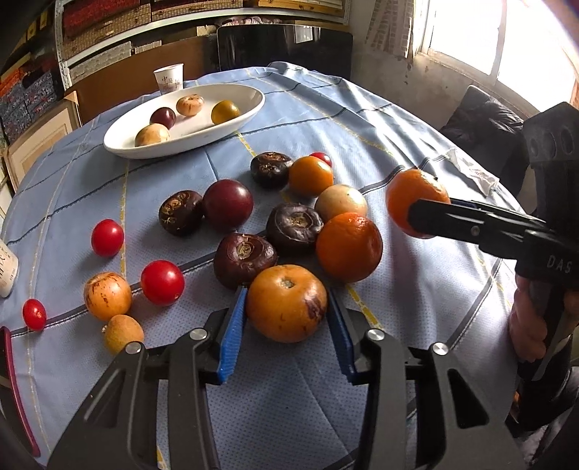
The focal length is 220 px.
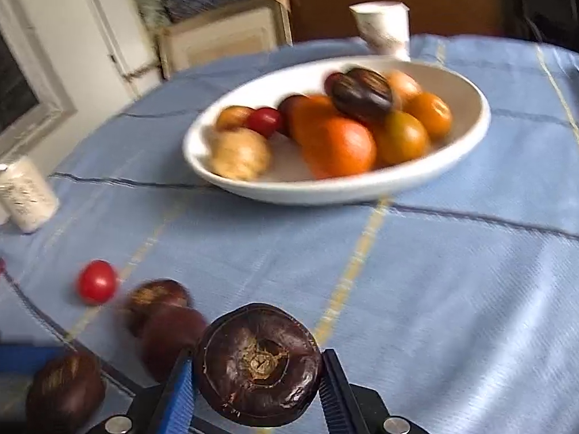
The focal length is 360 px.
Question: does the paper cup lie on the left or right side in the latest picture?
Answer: right

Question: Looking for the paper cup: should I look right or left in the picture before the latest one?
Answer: left

